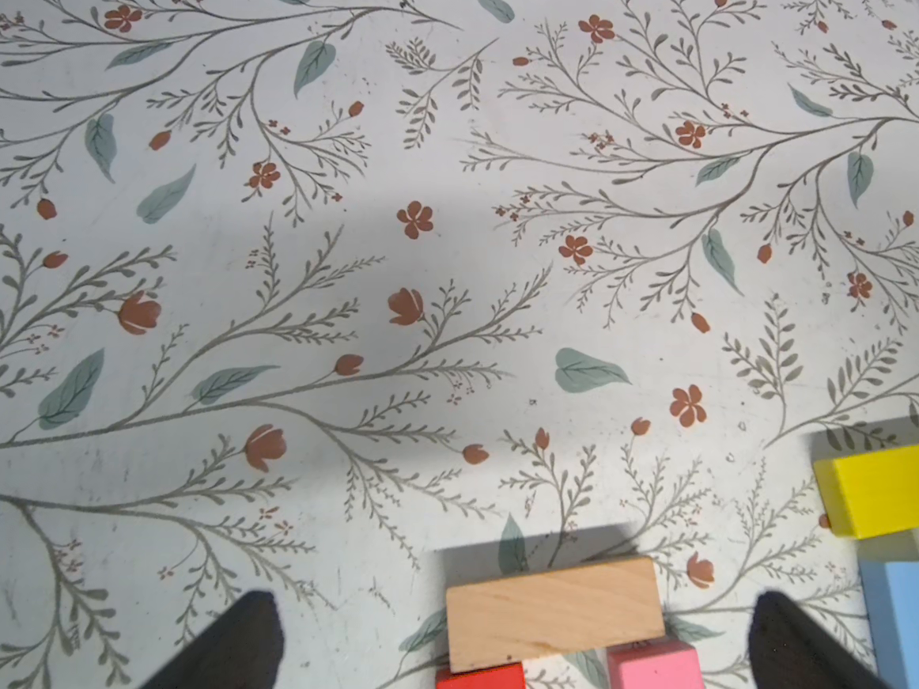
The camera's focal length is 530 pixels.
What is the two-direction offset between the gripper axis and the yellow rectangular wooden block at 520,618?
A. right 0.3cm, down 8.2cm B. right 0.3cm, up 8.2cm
A
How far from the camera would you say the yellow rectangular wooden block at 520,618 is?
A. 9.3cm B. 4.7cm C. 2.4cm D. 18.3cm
D
